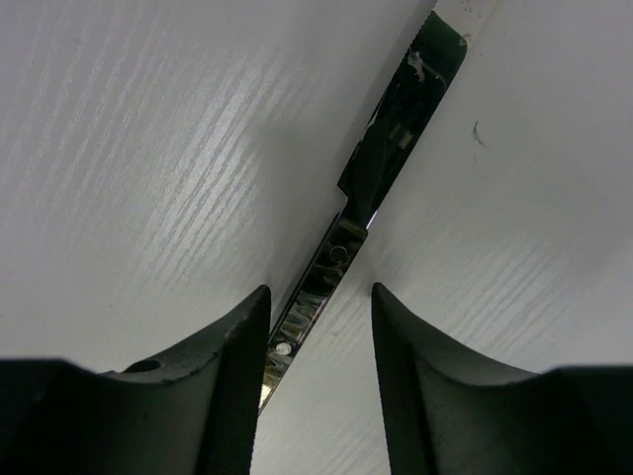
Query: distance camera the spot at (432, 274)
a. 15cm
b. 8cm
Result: a
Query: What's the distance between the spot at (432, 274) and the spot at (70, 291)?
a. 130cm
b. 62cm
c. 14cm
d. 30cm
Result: c
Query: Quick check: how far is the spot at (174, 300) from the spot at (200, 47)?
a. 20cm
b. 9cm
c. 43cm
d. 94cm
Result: b
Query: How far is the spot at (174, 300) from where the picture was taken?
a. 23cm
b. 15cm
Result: b
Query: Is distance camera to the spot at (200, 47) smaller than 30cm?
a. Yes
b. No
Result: a
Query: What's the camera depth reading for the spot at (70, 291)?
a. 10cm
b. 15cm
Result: b
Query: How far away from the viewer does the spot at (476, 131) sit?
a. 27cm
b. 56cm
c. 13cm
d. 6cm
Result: c
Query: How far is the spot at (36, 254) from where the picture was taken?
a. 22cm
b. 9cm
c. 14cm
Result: c
